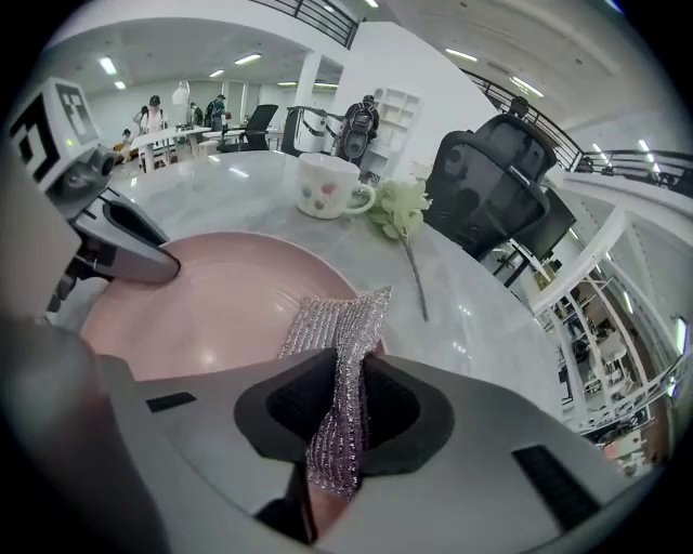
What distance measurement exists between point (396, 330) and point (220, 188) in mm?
398

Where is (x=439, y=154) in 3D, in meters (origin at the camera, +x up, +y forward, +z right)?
(0.402, 0.452, 0.311)

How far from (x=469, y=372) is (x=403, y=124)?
148.30 inches

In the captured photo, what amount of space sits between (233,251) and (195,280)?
4.8 centimetres

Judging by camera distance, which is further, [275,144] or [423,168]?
[275,144]

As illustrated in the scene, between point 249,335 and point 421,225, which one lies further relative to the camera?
point 421,225

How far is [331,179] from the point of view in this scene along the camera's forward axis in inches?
8.44

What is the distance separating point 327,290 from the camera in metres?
0.153

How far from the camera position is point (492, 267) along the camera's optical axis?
1.372 meters

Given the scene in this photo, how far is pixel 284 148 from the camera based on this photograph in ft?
8.871

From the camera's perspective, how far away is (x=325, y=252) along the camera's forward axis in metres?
0.217

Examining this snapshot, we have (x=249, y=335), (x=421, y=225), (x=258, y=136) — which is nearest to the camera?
(x=249, y=335)

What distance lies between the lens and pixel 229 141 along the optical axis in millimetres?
1654

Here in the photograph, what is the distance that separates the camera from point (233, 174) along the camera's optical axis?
318 mm

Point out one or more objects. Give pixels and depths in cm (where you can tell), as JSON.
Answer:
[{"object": "scrubber", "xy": [337, 325]}, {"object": "pink plate", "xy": [205, 302], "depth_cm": 11.9}]

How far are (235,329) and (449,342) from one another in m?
0.230

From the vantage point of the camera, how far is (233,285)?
138mm

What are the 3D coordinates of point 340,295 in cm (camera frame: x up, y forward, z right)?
(-2.3, 14.7, -0.7)
